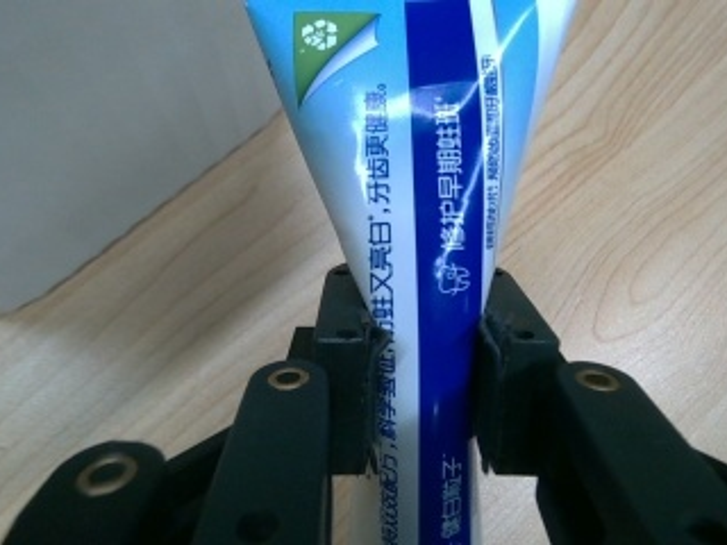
> What's the z-distance of the tube located at (430, 205) from the camera?
a: 12.5 cm b: 5.0 cm c: 19.8 cm d: 7.9 cm
d
> From point (609, 405), how far is the tube located at (430, 205)?
a: 2.6 cm b: 5.8 cm c: 3.9 cm d: 1.7 cm
c
> closest to cam between point (609, 405) and point (619, 248)?
a: point (609, 405) b: point (619, 248)
a
> Distance, point (550, 453) to point (625, 257)?
a: 14.4 cm b: 20.8 cm
a
> nearer the camera? point (123, 48) or point (114, 212)
a: point (114, 212) b: point (123, 48)
b
> Which is more close to camera, point (550, 453) or point (625, 257)?
a: point (625, 257) b: point (550, 453)
b
> Q: distance between point (619, 248) and point (114, 212)?
a: 28.7 cm b: 18.6 cm
b
